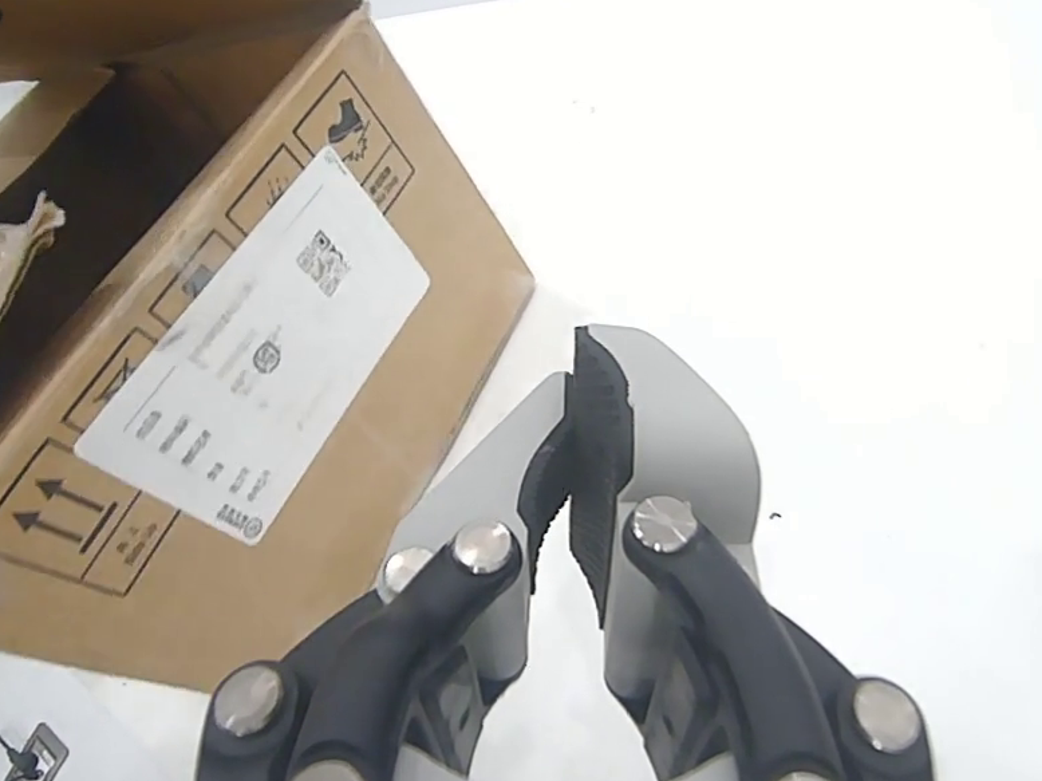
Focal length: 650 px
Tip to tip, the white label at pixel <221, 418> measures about 12.3 cm.
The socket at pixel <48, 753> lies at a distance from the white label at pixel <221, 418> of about 133.2 cm.
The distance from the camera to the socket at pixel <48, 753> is 105.3 cm.
